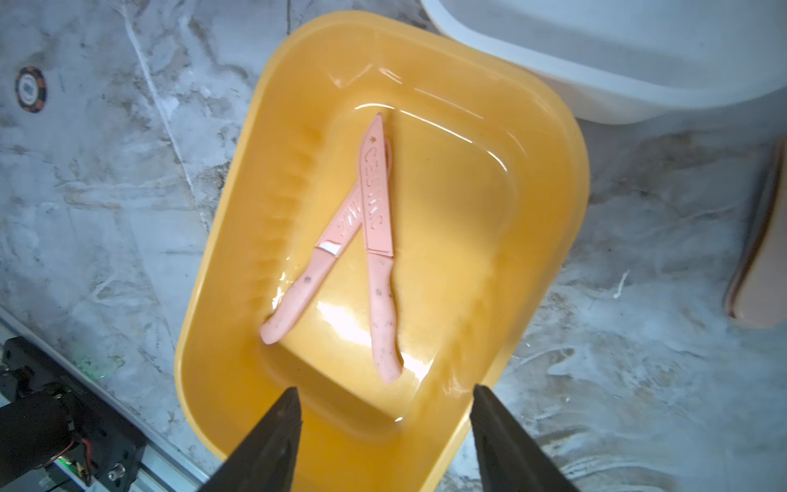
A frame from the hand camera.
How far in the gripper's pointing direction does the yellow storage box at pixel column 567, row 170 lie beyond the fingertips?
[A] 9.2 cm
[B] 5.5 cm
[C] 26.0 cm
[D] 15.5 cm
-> B
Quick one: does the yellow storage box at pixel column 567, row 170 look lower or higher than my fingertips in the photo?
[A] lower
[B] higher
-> B
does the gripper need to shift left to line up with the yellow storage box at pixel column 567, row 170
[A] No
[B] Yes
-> A
